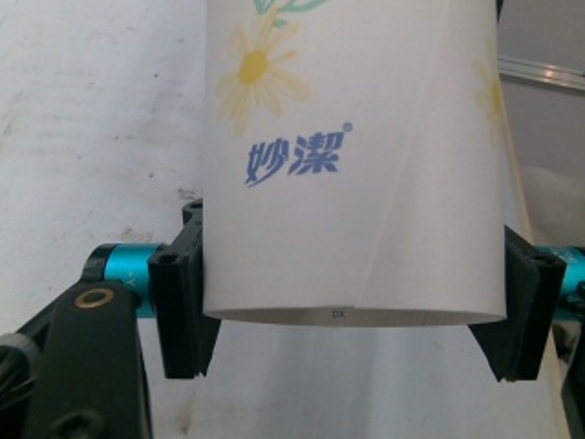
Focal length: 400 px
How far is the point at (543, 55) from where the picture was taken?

Roughly 124.0 cm from the viewpoint.

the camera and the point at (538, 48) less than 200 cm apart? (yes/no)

Yes

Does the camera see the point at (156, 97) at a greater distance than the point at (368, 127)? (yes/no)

Yes

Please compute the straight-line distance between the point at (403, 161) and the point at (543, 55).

Estimated: 150.7 cm.

